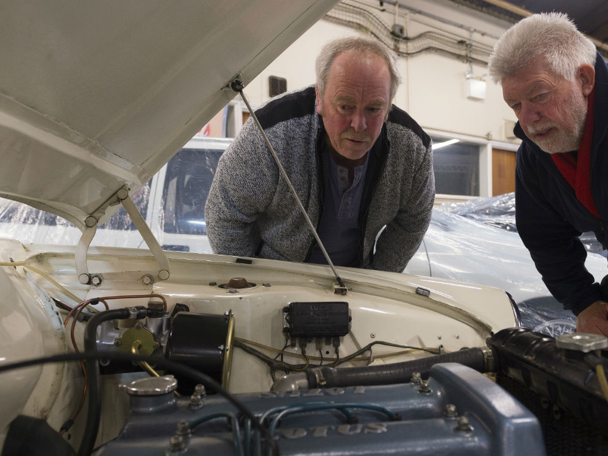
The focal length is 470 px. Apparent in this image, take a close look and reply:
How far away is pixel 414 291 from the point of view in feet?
4.48

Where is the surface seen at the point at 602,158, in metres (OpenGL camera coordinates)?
(0.87, 0.20, -1.29)

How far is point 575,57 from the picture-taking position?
51.7 inches

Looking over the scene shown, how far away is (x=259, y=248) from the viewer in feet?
6.47

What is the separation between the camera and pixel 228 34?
0.97m

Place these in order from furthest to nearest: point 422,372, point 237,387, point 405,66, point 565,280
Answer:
point 405,66 → point 565,280 → point 237,387 → point 422,372

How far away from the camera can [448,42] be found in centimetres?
569

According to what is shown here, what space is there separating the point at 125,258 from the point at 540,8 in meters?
6.58

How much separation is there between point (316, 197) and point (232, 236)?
0.37 m

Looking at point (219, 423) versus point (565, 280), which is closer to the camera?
point (219, 423)

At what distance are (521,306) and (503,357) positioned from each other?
61.7 inches

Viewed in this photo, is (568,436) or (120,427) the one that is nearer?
(568,436)

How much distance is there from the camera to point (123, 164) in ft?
3.84

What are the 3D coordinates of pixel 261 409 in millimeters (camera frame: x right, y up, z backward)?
(-64, -283, -730)

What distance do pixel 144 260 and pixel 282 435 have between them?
956mm

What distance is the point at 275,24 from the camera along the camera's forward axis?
1078mm

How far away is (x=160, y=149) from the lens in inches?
49.5

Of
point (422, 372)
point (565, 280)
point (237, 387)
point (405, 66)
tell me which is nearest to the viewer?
point (422, 372)

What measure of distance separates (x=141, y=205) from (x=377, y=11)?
3.73 metres

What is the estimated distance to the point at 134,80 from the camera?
35.0 inches

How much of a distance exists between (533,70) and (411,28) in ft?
15.1

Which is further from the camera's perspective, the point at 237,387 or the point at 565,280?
the point at 565,280

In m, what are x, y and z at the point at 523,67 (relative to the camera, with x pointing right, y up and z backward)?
(0.65, 0.47, -1.34)
